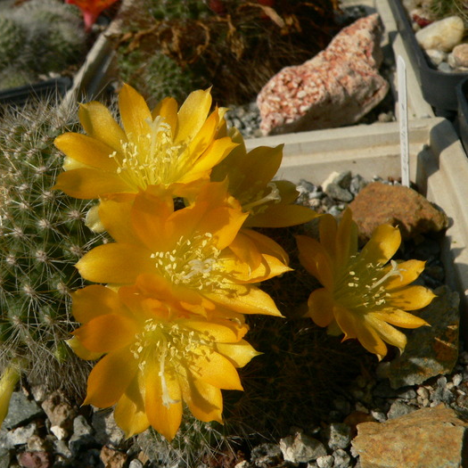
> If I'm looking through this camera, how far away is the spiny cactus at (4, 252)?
0.278 meters.
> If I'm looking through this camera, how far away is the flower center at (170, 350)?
0.251 meters.
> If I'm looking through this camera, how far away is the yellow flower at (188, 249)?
0.255 meters.
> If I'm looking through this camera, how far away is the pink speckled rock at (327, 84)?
0.413 meters.
